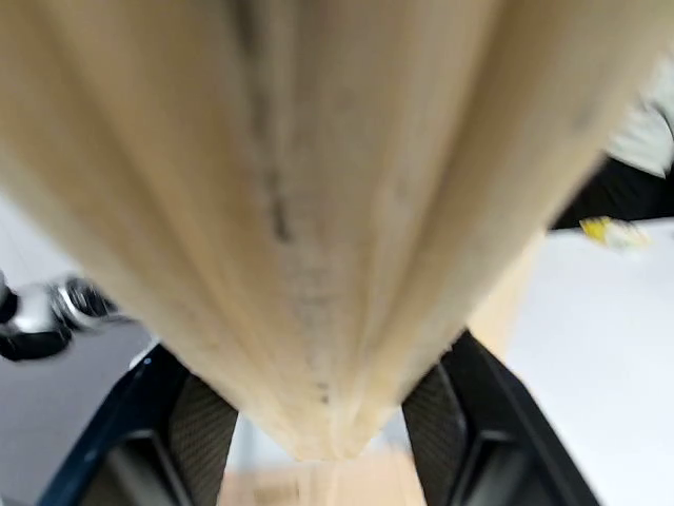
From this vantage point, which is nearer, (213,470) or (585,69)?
(585,69)

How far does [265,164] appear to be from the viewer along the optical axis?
0.04 meters

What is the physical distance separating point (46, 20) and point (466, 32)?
5.3 centimetres

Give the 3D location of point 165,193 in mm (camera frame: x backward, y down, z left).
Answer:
(-46, -11, 23)

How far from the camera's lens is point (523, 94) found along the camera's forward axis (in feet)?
0.14

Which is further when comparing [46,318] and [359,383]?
[46,318]

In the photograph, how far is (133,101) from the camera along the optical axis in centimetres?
4.1

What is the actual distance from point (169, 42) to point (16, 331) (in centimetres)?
39.1

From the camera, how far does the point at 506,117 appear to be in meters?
0.04

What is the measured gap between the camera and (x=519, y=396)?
60mm

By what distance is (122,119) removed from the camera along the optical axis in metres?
0.04

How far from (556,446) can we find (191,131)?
0.252ft

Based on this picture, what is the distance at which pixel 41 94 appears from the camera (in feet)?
0.14

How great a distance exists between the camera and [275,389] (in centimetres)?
6.7

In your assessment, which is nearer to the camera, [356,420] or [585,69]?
[585,69]

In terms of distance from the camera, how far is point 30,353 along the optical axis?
1.027 feet

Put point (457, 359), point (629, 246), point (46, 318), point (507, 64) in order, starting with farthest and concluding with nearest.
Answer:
point (629, 246), point (46, 318), point (457, 359), point (507, 64)

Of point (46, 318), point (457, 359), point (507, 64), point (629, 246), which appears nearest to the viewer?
point (507, 64)

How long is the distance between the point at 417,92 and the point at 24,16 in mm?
52

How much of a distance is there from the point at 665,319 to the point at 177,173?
632 millimetres

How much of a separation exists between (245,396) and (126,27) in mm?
65

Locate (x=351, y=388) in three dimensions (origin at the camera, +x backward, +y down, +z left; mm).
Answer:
(-68, 25, -5)

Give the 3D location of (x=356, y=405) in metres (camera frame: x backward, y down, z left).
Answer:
(-0.072, 0.030, -0.006)
